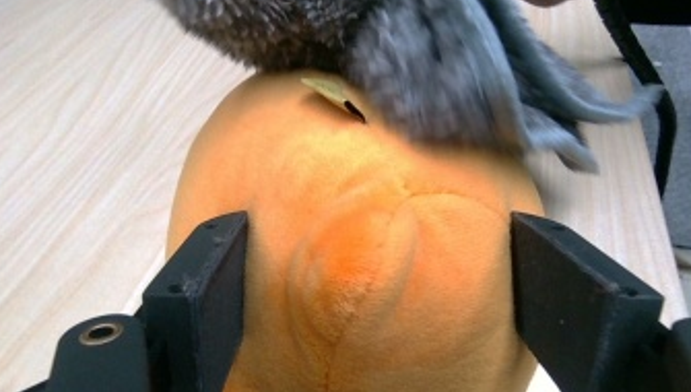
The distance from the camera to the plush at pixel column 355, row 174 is 8.5 cm.
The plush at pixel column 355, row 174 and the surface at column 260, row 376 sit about 4.3 cm from each other.
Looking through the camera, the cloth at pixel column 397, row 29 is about 10.6 cm away.
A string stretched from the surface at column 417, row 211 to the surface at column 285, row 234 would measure 2.5 cm.
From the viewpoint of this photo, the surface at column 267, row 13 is 11.0 cm away.
